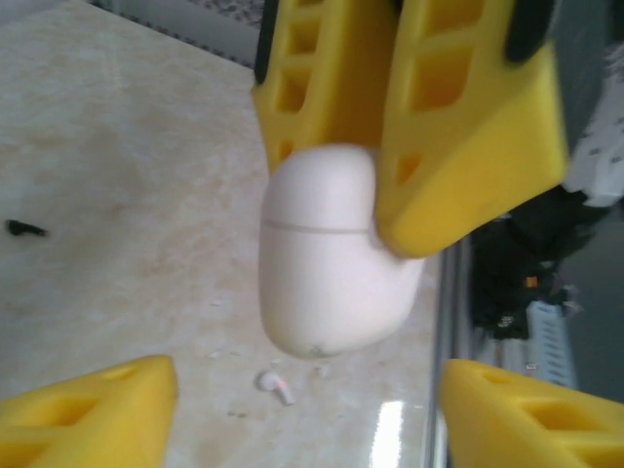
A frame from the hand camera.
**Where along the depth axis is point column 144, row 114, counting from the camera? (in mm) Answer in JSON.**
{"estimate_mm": 513}

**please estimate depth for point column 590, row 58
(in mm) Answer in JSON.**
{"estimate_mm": 62}

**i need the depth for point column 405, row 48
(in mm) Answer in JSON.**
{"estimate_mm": 70}

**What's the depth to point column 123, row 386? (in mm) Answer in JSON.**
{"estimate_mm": 72}

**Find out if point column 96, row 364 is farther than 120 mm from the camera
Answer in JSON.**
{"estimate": true}

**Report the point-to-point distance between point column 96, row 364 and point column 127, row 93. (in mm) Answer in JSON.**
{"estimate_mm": 390}

